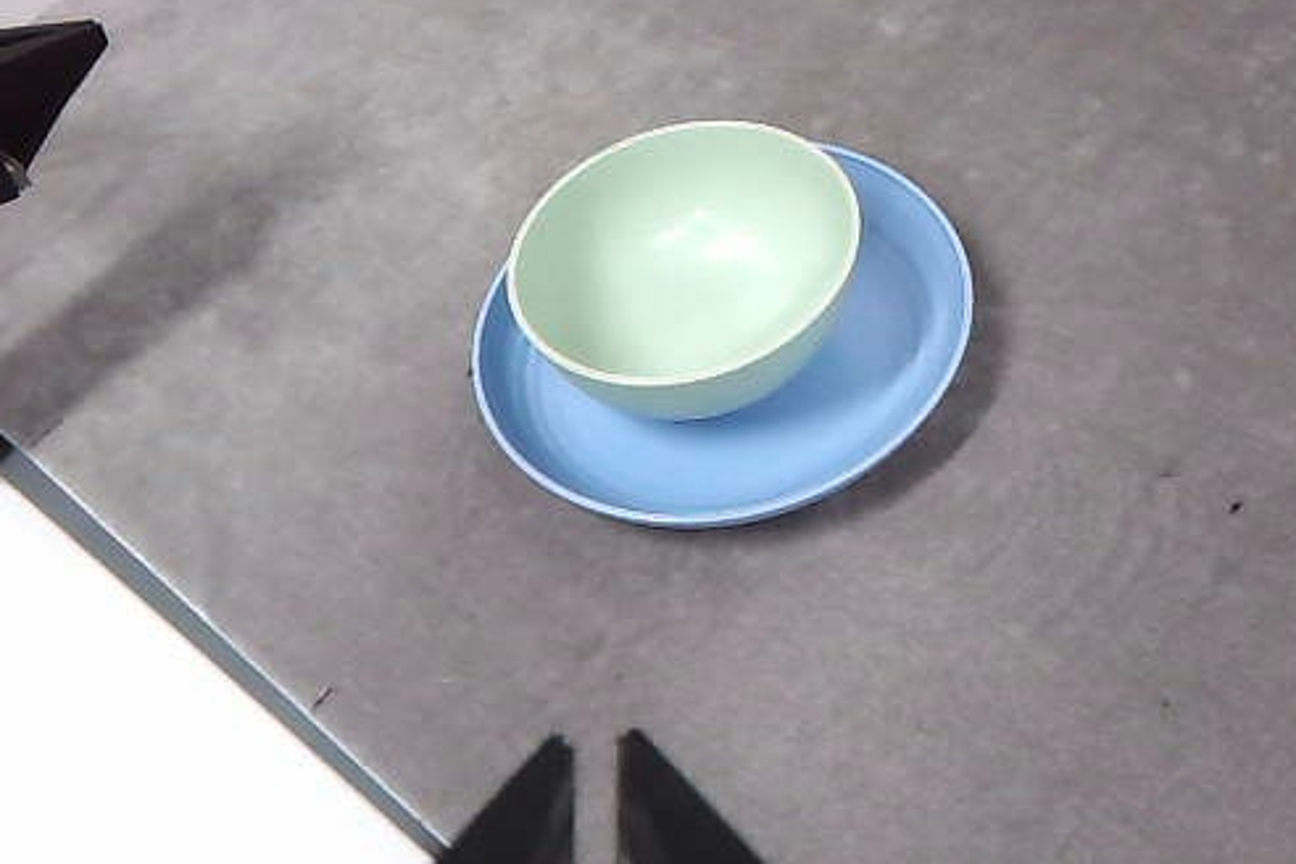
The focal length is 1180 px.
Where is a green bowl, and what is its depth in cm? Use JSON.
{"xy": [683, 267], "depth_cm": 50.2}
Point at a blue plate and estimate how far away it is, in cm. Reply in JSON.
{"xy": [754, 464], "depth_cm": 44.7}
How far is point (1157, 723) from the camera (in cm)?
36.9
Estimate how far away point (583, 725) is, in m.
0.414
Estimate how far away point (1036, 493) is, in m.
0.420
